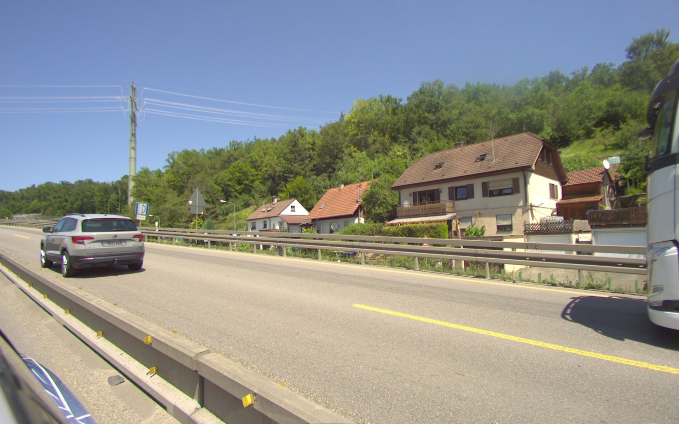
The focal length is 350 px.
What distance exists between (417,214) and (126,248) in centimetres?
2697

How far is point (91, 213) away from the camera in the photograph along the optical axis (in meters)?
8.62

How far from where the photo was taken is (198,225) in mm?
61564

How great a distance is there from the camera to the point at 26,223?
47.6 meters

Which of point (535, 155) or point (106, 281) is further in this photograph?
point (535, 155)

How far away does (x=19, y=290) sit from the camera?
7.37m

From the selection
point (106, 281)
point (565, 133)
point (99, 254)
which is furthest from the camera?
point (565, 133)

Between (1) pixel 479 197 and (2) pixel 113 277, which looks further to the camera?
(1) pixel 479 197

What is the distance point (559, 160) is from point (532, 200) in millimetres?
7641

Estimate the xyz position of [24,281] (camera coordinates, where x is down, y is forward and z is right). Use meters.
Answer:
(1.42, 7.28, -6.38)

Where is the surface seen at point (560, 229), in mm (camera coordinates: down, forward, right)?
(1233, 23865, 15300)

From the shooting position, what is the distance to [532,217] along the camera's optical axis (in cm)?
2694

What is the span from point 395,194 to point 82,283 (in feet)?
113

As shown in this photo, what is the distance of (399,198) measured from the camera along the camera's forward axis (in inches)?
1540

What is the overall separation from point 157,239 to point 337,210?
120 feet

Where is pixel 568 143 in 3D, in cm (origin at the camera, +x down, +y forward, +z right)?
(-1129, 6053, 4024)

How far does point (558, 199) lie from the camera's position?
32.2 metres

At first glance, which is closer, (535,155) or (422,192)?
(535,155)

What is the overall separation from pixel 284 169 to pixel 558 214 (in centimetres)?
5806

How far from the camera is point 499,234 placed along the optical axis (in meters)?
28.2

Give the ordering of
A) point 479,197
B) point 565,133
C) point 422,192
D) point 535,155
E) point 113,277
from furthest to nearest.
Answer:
1. point 565,133
2. point 422,192
3. point 479,197
4. point 535,155
5. point 113,277

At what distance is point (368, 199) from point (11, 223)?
53554 mm

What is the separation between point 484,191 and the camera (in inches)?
1149
